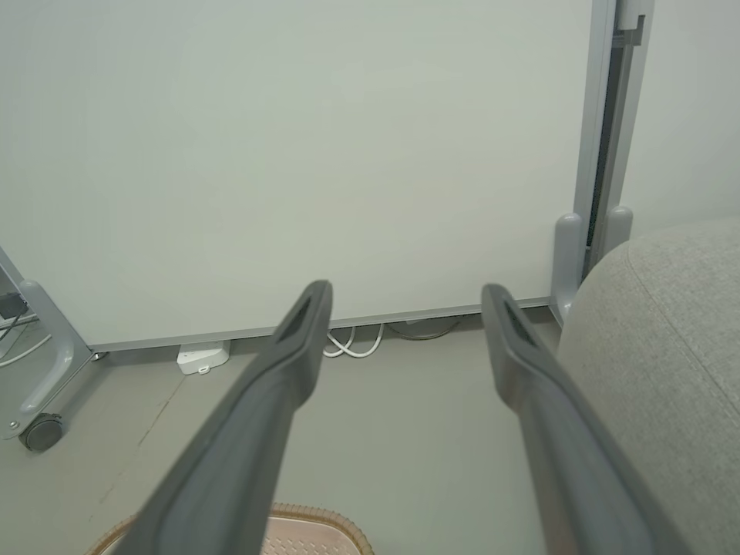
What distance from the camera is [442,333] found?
29.02 inches

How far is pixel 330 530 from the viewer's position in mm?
346

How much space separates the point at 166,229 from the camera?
0.628 m

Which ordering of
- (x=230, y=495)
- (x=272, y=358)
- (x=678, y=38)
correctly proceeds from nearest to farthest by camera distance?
(x=230, y=495)
(x=272, y=358)
(x=678, y=38)

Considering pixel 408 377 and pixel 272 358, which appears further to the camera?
pixel 408 377

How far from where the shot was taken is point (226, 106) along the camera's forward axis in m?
0.514

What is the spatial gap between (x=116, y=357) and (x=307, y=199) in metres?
0.630

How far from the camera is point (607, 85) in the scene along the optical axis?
17.90 inches

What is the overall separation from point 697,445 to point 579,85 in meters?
0.449

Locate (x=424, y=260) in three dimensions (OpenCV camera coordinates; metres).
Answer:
(0.090, -0.028, 0.623)

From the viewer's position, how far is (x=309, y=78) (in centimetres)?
48.5

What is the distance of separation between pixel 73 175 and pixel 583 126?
73.9 cm

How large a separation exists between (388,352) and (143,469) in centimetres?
43.6

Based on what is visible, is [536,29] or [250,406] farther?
[536,29]

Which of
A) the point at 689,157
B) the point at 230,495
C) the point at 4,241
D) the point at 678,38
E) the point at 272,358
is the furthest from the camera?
the point at 4,241

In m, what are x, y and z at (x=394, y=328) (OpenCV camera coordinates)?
(0.050, 0.105, 0.774)

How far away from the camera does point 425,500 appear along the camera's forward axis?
48.9cm

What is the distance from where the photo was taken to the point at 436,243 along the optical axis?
60.3 centimetres

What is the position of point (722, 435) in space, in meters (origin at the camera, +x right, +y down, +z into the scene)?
(0.181, 0.082, 0.170)

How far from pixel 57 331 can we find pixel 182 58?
1.918 ft

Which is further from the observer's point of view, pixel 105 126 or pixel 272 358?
pixel 105 126

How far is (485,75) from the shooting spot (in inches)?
18.18

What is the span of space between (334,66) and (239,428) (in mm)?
501
